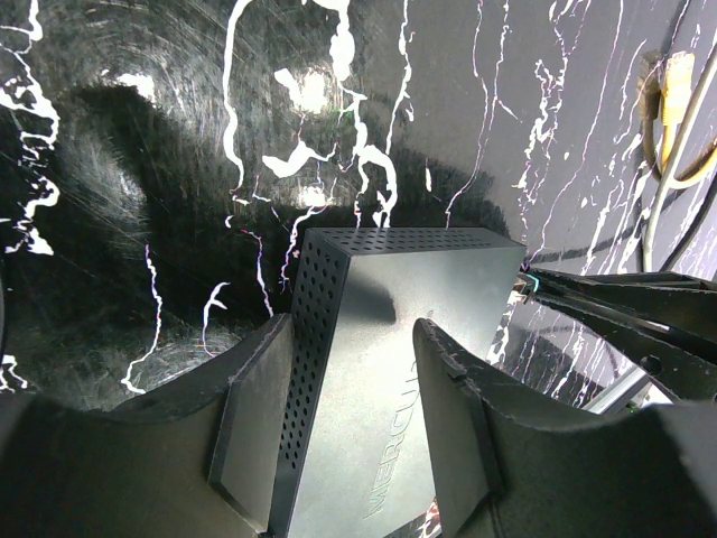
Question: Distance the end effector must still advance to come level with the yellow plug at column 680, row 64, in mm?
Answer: 171

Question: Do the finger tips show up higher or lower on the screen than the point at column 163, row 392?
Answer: higher

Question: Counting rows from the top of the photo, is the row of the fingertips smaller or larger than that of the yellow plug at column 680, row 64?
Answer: larger

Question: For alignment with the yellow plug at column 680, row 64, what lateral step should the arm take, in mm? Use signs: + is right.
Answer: 184

